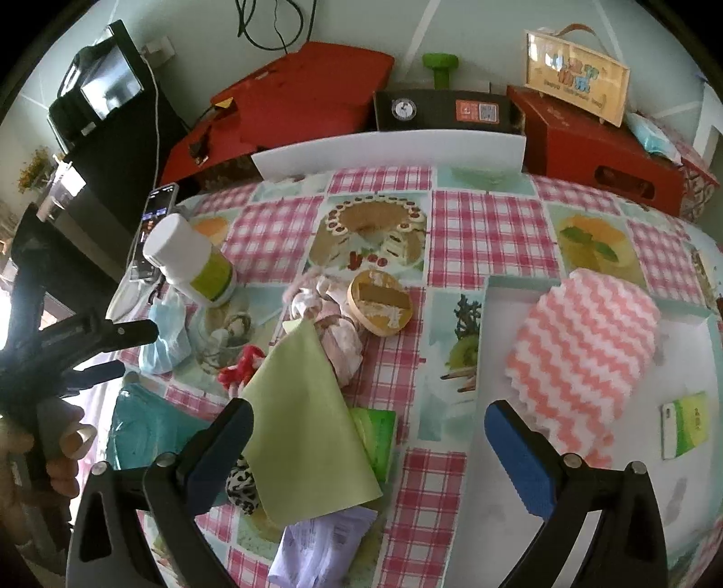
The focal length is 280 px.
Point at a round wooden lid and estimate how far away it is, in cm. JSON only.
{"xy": [380, 303], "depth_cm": 19.3}
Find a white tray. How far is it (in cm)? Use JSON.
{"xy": [493, 520], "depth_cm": 12.9}
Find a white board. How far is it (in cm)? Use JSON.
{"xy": [389, 152], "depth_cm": 32.2}
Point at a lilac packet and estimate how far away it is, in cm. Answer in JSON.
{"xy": [321, 547], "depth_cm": 12.6}
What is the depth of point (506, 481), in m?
0.140
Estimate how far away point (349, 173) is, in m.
0.313
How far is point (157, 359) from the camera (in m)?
0.228
